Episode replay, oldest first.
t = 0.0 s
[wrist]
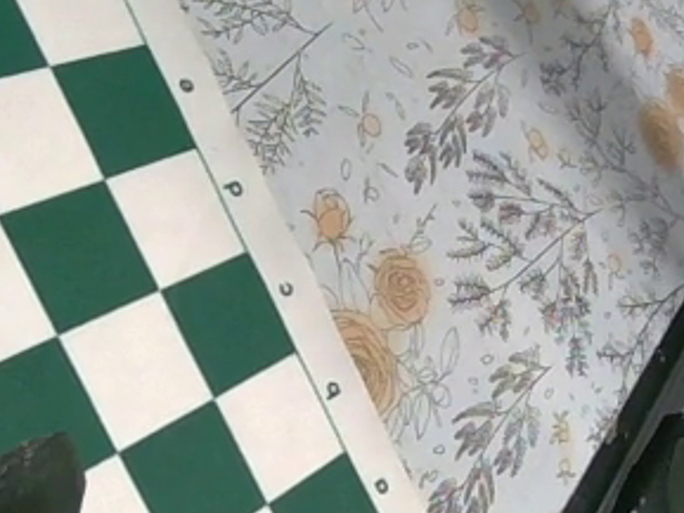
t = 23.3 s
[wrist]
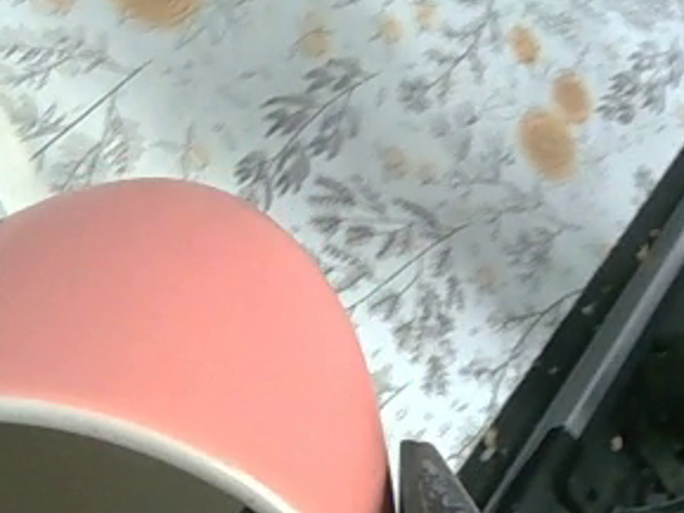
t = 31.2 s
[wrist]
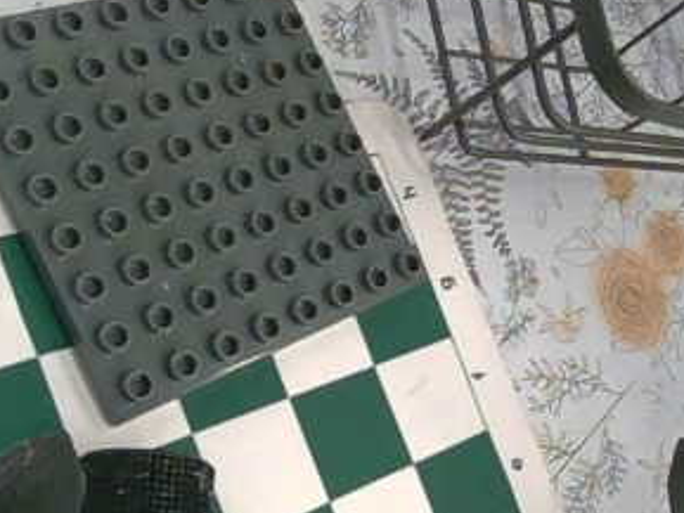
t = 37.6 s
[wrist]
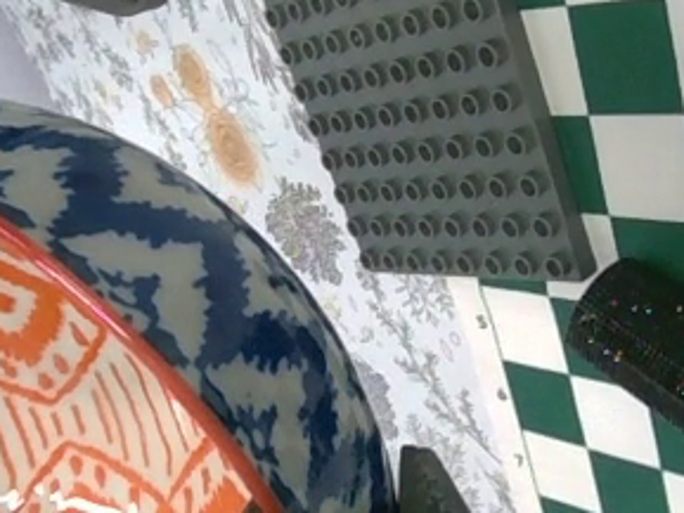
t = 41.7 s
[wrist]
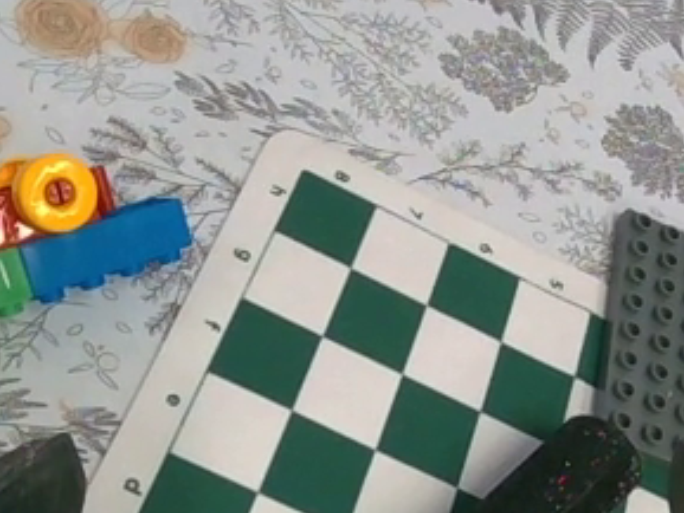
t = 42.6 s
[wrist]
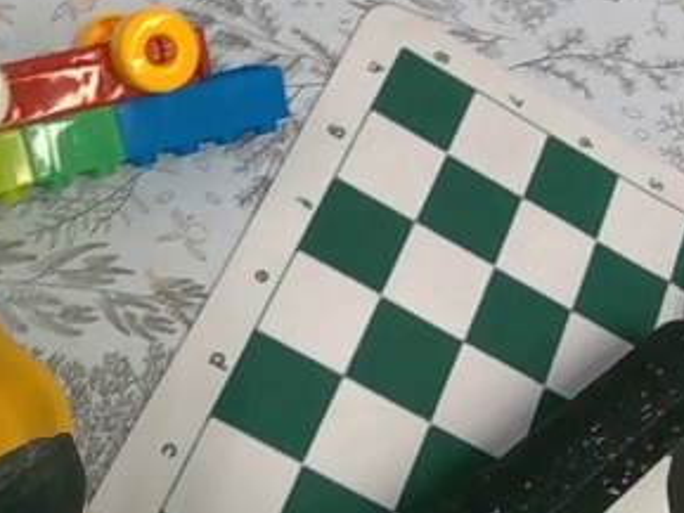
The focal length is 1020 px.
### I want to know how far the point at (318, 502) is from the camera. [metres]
Somewhere near 0.350 m.

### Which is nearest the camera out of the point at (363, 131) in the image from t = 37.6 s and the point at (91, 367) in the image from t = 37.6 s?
The point at (91, 367) in the image from t = 37.6 s, I think.

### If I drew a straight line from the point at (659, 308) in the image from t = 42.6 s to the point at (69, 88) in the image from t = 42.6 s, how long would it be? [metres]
I'd say 0.252 m.

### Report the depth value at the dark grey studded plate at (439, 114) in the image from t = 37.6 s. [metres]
0.380 m from the camera.

